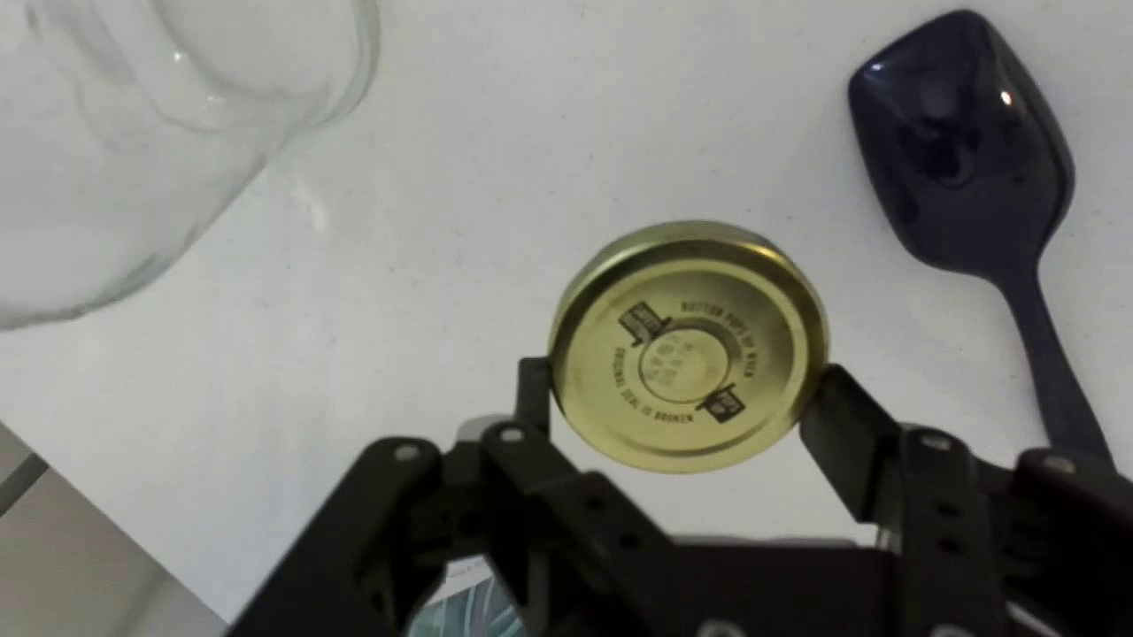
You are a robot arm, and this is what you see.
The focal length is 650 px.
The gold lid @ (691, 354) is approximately 6 centimeters in width.
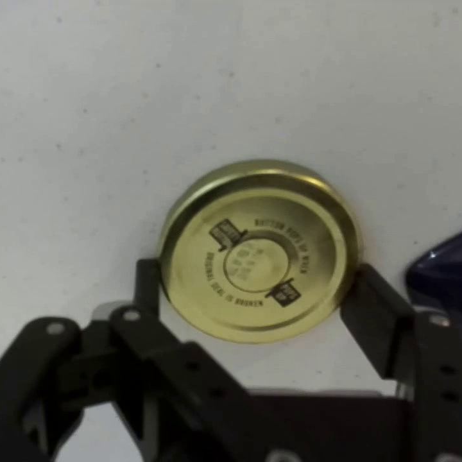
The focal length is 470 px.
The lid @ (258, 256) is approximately 6 centimeters in width.
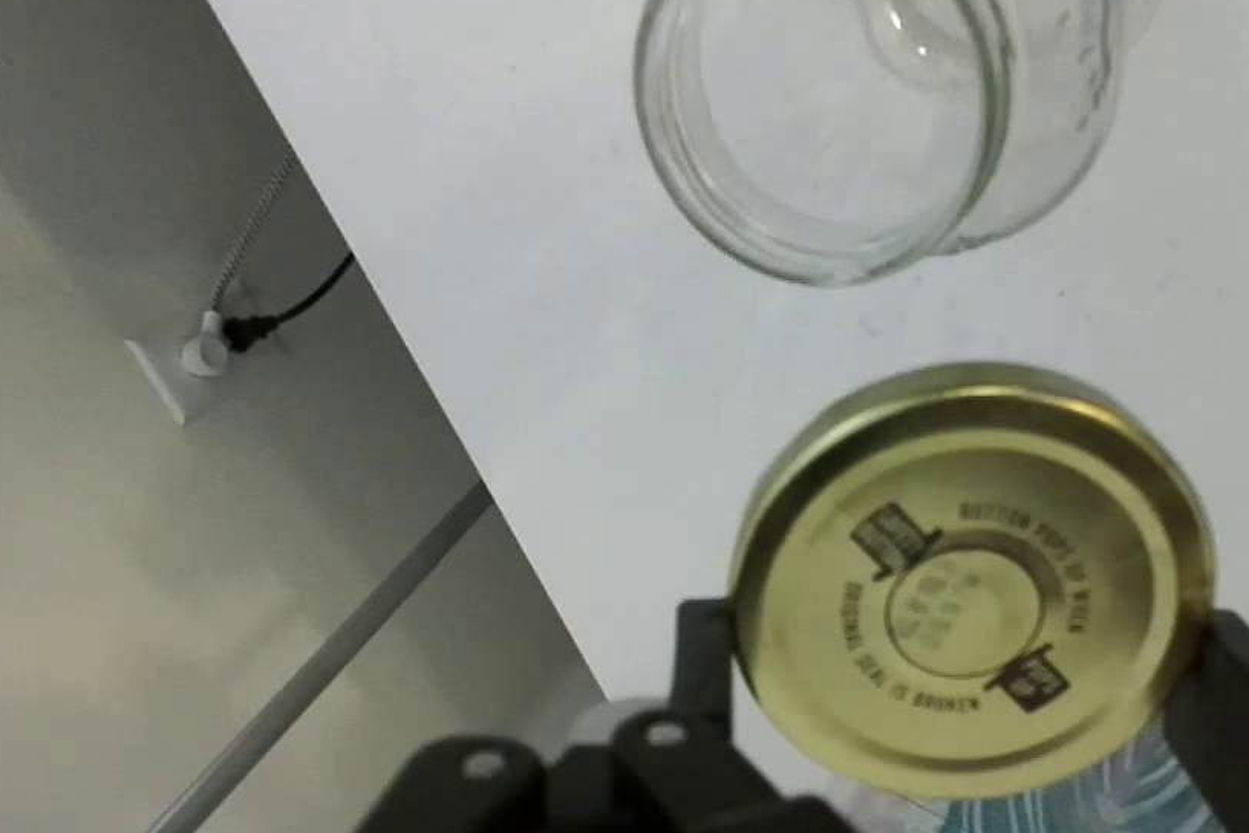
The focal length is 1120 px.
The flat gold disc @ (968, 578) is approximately 7 centimeters in width.
